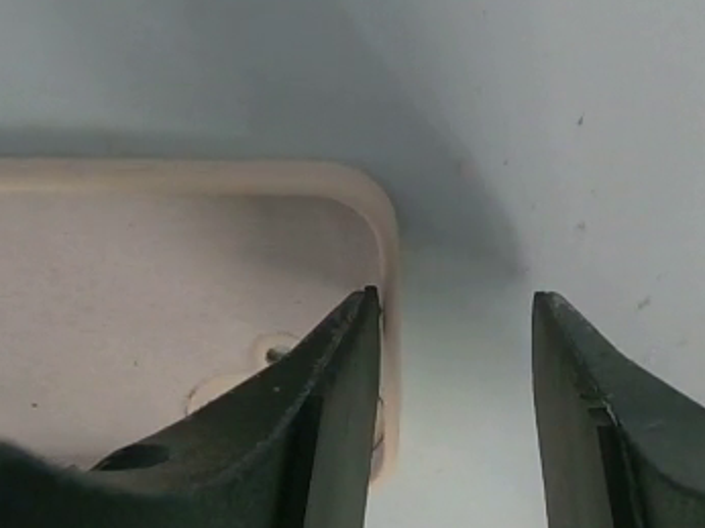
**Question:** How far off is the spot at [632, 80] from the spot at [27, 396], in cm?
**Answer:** 14.2

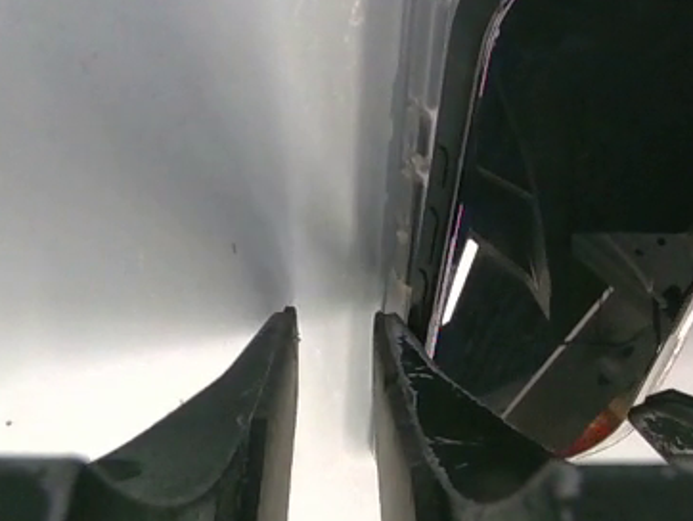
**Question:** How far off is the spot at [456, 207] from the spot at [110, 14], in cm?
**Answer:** 6.5

